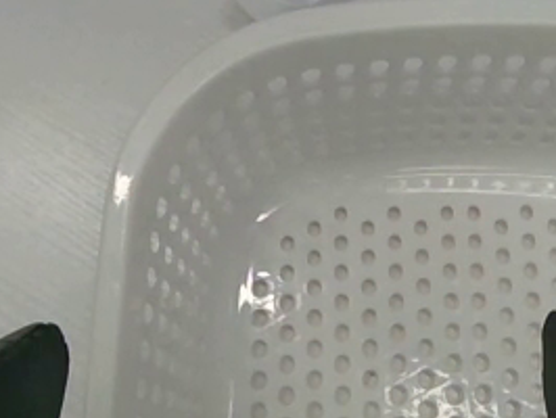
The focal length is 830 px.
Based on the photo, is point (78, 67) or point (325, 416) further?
point (78, 67)

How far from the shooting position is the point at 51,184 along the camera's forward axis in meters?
0.35

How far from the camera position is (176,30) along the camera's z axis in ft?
1.19

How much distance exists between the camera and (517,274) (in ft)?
1.05

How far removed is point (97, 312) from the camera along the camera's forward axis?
0.24 metres

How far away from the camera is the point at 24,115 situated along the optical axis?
0.36 m

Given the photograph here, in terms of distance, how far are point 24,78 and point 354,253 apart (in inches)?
6.32

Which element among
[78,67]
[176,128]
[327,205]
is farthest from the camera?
[78,67]

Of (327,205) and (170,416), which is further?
(327,205)

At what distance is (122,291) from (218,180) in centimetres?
6.8

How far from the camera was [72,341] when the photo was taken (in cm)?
32.7

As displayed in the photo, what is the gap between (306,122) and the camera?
11.81 inches

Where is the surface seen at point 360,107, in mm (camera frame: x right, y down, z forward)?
(30, -36, 298)

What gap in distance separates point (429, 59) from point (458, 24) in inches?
0.72

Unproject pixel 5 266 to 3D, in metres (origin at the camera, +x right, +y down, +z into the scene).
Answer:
(-0.109, 0.023, 0.337)

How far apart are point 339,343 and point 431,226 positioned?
0.06 meters

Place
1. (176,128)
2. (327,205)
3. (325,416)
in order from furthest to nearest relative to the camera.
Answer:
(327,205) → (325,416) → (176,128)

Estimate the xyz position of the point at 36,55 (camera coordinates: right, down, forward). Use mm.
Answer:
(-103, -66, 363)

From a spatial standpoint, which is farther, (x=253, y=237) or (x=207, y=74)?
(x=253, y=237)

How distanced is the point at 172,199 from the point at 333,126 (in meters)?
0.07

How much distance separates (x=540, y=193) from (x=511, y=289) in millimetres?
42

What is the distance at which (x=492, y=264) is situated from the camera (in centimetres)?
32.0

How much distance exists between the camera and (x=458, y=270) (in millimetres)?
320
